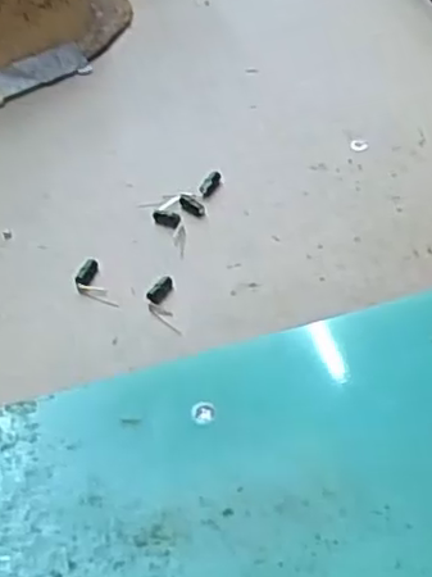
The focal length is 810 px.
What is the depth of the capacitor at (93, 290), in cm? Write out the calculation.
Edge pixels: (89, 258), (111, 307)
Real span ≈ 1.6 cm
Span in the image = √((111 - 89)² + (307 - 258)²) = 54 px
Distance = focal length · real span / span in the image = 810 · 1.6 / 54 = 24.0 cm
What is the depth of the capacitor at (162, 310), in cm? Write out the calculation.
Edge pixels: (167, 275), (174, 333)
Real span ≈ 1.7 cm
Span in the image = √((174 - 167)² + (333 - 275)²) = 58 px
Distance = focal length · real span / span in the image = 810 · 1.7 / 58 = 23.7 cm
